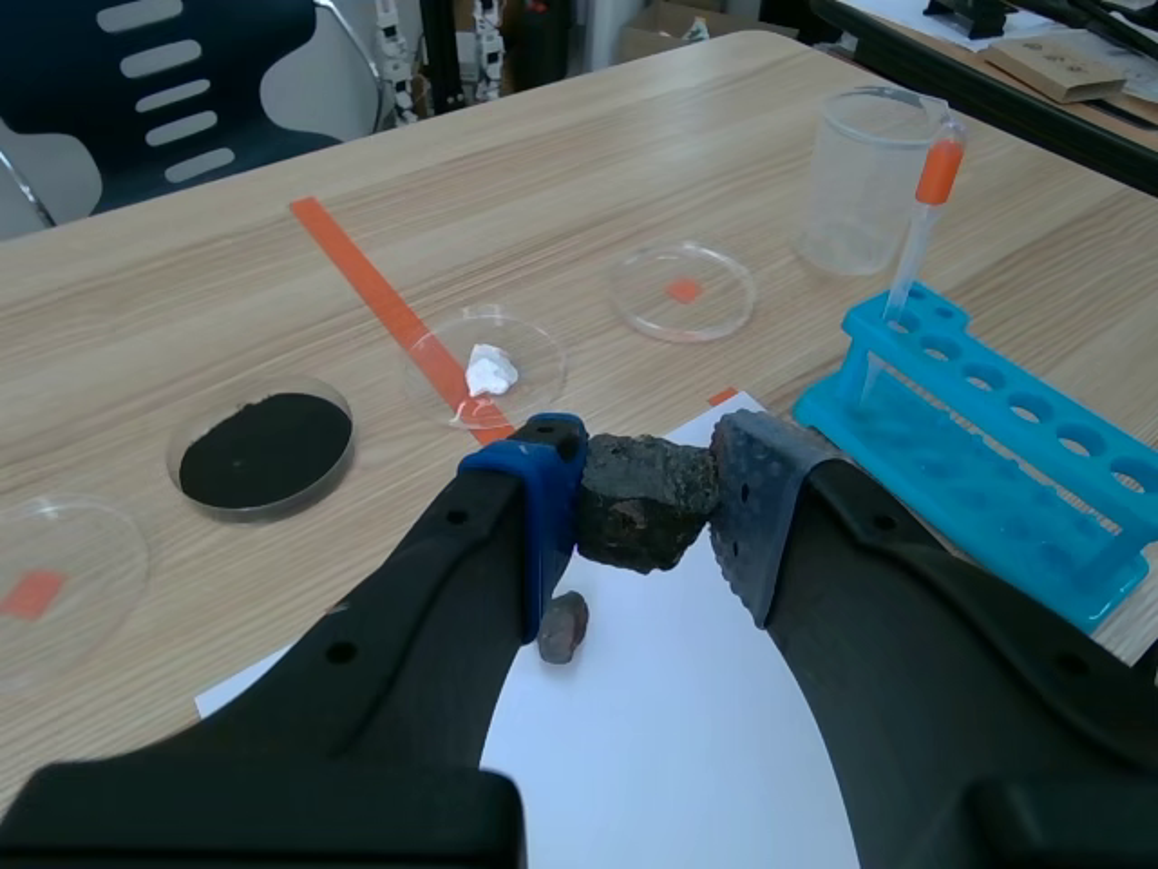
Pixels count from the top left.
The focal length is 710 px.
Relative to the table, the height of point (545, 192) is 0 millimeters.
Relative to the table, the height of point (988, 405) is 74 millimeters.
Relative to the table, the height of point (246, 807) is 219 millimeters.
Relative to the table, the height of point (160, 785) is 218 millimeters.
